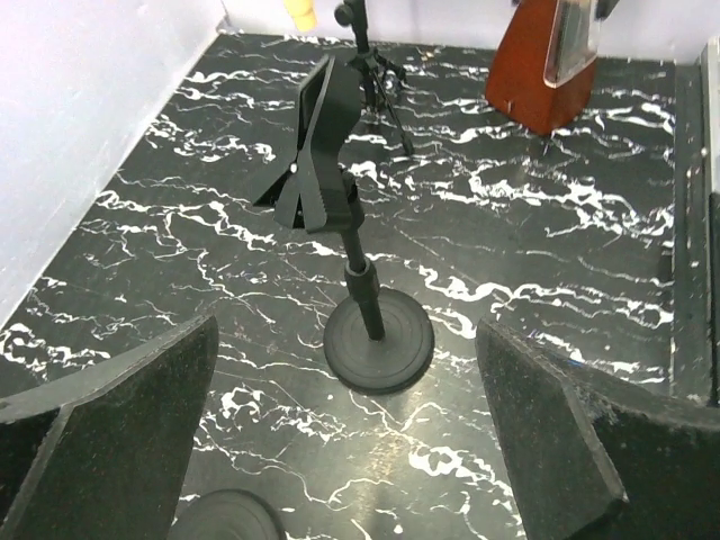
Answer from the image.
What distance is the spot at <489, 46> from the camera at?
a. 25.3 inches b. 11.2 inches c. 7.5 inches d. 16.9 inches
a
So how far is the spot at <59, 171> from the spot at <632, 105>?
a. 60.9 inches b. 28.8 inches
b
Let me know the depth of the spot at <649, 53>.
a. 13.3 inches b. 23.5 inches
b
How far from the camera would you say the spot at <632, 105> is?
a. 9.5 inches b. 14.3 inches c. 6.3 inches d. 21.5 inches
d
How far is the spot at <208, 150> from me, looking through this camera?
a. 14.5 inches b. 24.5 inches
b
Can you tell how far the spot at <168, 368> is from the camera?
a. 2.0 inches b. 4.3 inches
b
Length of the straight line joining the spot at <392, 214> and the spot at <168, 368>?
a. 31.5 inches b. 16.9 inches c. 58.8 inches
b
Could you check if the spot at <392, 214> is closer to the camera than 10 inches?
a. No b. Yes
a
